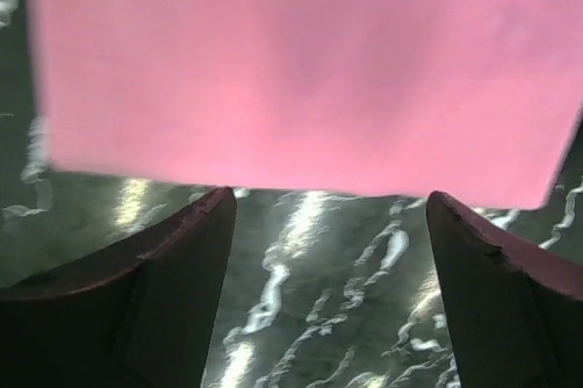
What left-right shift would put the TCP in line with the pink cloth @ column 361, row 28?
Answer: 1.3 centimeters right to line up with the pink cloth @ column 361, row 28.
How far must I push the gripper forward so the fingertips line up with the pink cloth @ column 361, row 28?
Answer: Roughly 10.1 centimeters ahead of the tips.
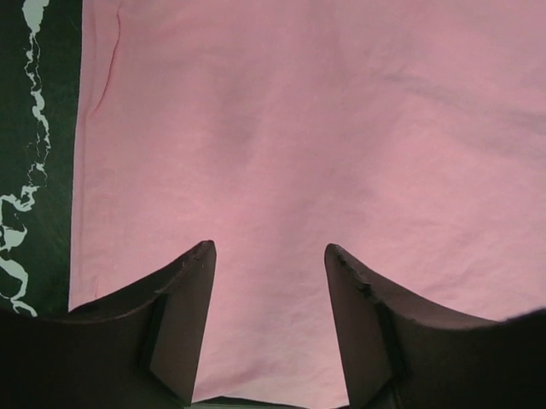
What left-right shift would put the TCP in line with the pink cloth @ column 277, row 129?
Answer: 0.4 centimeters right to line up with the pink cloth @ column 277, row 129.
How far must I push the gripper forward so the fingertips line up with the pink cloth @ column 277, row 129?
Answer: Roughly 12.4 centimeters ahead of the tips.
